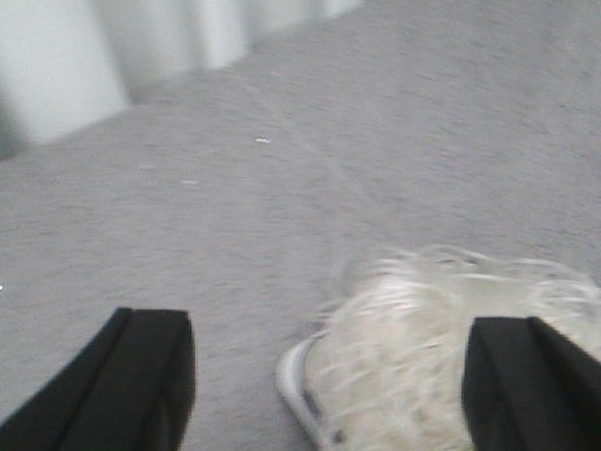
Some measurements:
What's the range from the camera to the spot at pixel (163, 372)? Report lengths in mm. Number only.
94

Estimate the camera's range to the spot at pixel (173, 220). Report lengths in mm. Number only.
452

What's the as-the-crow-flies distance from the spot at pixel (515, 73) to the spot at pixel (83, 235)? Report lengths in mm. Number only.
382

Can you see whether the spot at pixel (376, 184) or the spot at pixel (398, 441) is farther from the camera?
spot at pixel (376, 184)

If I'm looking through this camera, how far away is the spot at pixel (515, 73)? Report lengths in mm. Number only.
551

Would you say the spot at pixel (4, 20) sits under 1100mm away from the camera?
yes

